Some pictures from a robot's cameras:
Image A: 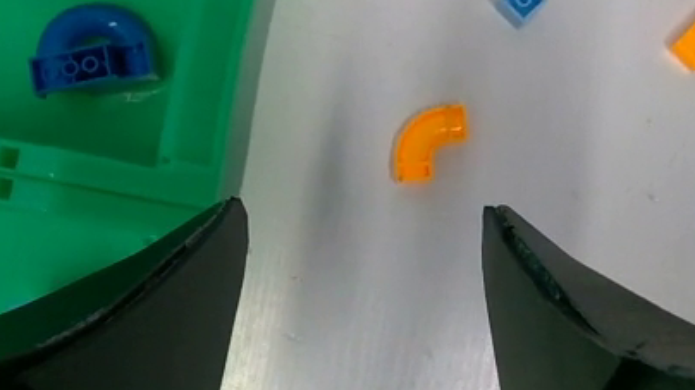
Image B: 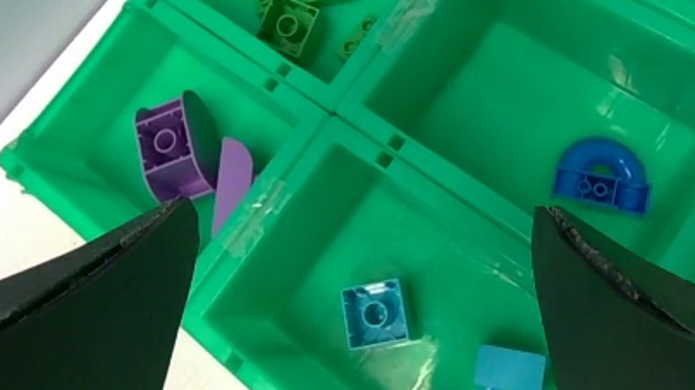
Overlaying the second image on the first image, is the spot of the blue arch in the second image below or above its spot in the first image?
below
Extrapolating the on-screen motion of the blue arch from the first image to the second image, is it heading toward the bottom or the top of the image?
the bottom
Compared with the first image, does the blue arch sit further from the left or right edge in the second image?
left
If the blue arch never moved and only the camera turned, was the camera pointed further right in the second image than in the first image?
no
